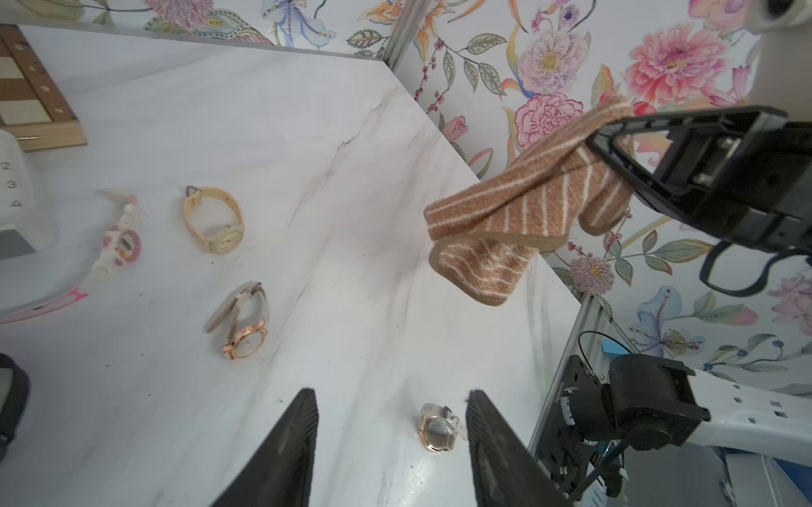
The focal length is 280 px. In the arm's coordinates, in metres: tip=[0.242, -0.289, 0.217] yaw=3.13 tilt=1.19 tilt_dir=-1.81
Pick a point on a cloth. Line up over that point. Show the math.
Cloth: pixel (511, 217)
Where the gripper would land: (281, 453)
Gap right in the image ≈ 0.092 m
Gap up in the image ≈ 0.124 m
Image right, in the arm's axes = (cos(yaw), sin(yaw)) = (cos(3.13), sin(3.13)) = (-1.000, 0.012)
Image up, in the arm's axes = (-sin(yaw), cos(yaw)) = (-0.012, -1.000)
Move = gap right · image right + gap up · image up = 0.092 · (-1.000, 0.012) + 0.124 · (-0.012, -1.000) = (-0.093, -0.123) m
Goal = tip + move = (0.242, -0.289) + (-0.093, -0.123) = (0.149, -0.412) m
Distance to move = √((-0.093)² + (-0.123)²) = 0.154 m
Already lined up (within 0.02 m)? 0.154 ≥ 0.02, so no
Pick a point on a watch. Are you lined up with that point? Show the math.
Watch: pixel (224, 241)
Where the gripper would land: (281, 453)
Gap right in the image ≈ -0.098 m
Gap up in the image ≈ 0.162 m
Image right, in the arm's axes = (cos(yaw), sin(yaw)) = (cos(3.13), sin(3.13)) = (-1.000, 0.012)
Image up, in the arm's axes = (-sin(yaw), cos(yaw)) = (-0.012, -1.000)
Move = gap right · image right + gap up · image up = -0.098 · (-1.000, 0.012) + 0.162 · (-0.012, -1.000) = (0.096, -0.163) m
Goal = tip + move = (0.242, -0.289) + (0.096, -0.163) = (0.338, -0.452) m
Distance to move = √(0.096² + (-0.163)²) = 0.189 m
Lined up (within 0.02 m)? 0.189 ≥ 0.02, so no
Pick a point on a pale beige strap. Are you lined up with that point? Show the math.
Pale beige strap: pixel (196, 194)
Where the gripper would land: (281, 453)
Gap right in the image ≈ -0.138 m
Gap up in the image ≈ 0.202 m
Image right, in the arm's axes = (cos(yaw), sin(yaw)) = (cos(3.13), sin(3.13)) = (-1.000, 0.012)
Image up, in the arm's axes = (-sin(yaw), cos(yaw)) = (-0.012, -1.000)
Move = gap right · image right + gap up · image up = -0.138 · (-1.000, 0.012) + 0.202 · (-0.012, -1.000) = (0.136, -0.204) m
Goal = tip + move = (0.242, -0.289) + (0.136, -0.204) = (0.378, -0.493) m
Distance to move = √(0.136² + (-0.204)²) = 0.245 m
Lined up (within 0.02 m)? 0.245 ≥ 0.02, so no
